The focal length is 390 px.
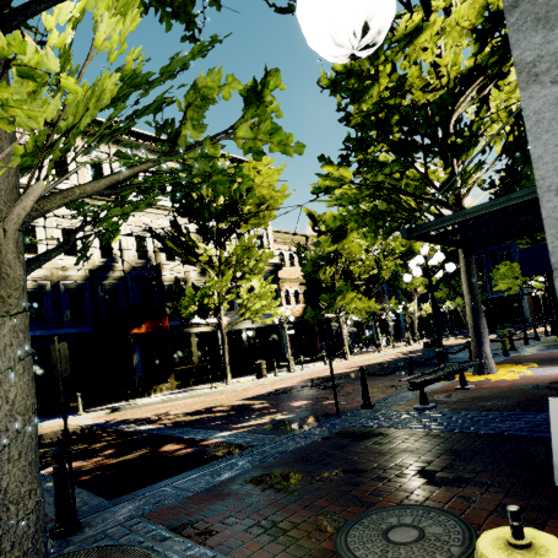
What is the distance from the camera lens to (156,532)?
3610 mm

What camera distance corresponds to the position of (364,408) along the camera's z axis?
7.84 m

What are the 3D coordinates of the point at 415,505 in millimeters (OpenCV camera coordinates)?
(1200, 1998, 3183)

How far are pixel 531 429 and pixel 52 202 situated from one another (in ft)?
19.4

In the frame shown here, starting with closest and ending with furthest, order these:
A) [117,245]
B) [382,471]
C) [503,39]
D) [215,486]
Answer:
[382,471], [215,486], [503,39], [117,245]

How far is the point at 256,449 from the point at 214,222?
20395 mm

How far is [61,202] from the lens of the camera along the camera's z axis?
3246mm

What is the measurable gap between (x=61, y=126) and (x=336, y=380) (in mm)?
14219

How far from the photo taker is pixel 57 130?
7.19ft

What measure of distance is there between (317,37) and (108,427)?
13189mm

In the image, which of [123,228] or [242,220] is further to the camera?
[123,228]

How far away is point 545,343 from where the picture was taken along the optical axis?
52.5 feet

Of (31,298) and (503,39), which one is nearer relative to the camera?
(503,39)

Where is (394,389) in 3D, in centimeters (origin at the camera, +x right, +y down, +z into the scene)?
(335, 322, 1083)

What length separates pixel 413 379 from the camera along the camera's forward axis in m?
7.41

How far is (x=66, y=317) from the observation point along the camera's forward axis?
18639mm

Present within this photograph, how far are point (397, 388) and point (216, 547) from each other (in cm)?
881

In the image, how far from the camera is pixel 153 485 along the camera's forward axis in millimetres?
5073

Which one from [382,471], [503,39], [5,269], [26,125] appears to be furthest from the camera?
[503,39]

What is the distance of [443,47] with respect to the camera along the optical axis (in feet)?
32.9

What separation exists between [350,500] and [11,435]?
9.53 ft

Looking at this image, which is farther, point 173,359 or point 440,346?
point 173,359

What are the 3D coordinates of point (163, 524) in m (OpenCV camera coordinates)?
(-1.16, 2.50, 3.85)
